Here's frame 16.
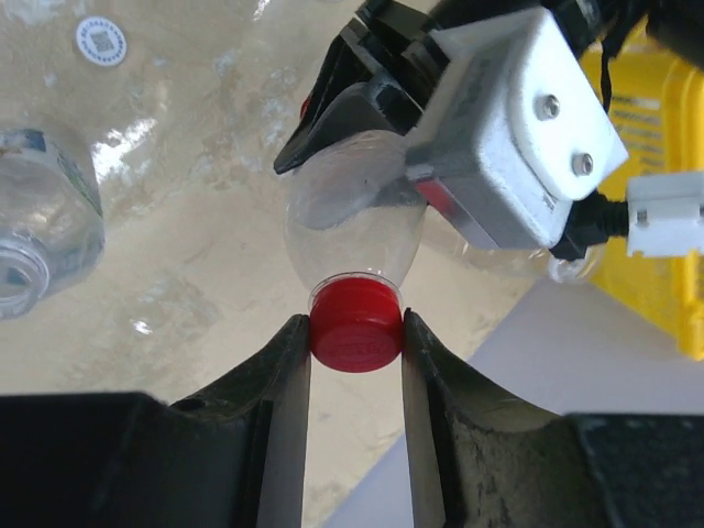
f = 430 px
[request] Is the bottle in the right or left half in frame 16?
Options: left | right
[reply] left
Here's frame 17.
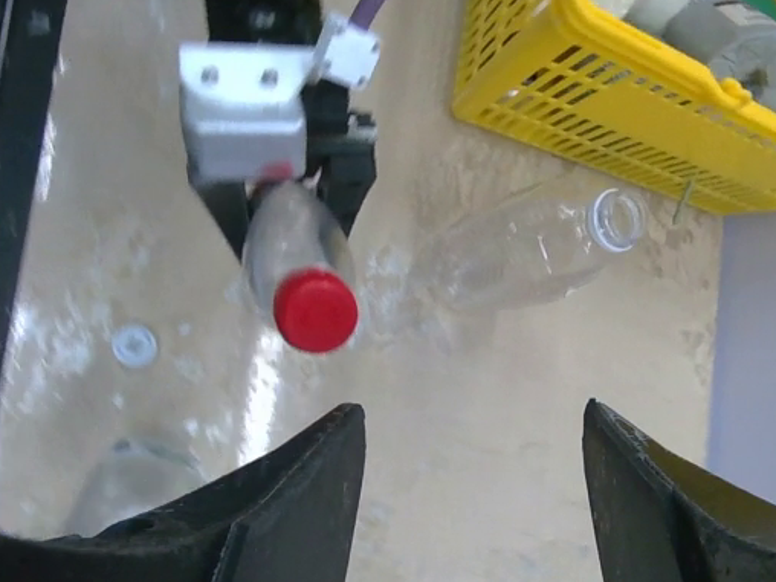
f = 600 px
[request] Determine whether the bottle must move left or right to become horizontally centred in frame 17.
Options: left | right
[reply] left
